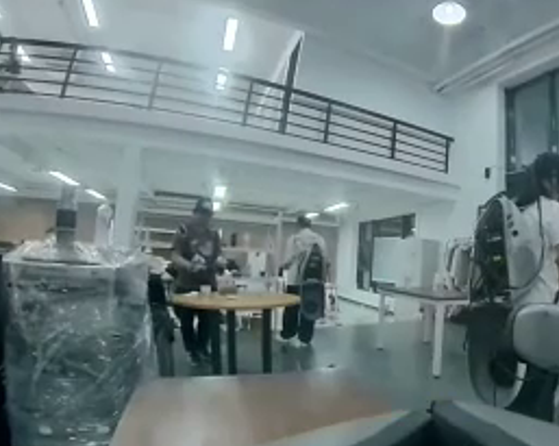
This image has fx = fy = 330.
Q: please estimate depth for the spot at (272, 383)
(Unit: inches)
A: About 33.5 in from the camera.
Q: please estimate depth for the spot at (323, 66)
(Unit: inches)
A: About 212.2 in from the camera.
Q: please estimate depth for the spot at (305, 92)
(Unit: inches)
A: About 196.7 in from the camera.
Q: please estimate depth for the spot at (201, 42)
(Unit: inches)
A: About 248.4 in from the camera.
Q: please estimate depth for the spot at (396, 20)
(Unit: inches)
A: About 188.3 in from the camera.
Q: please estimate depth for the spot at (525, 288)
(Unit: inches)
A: About 38.6 in from the camera.
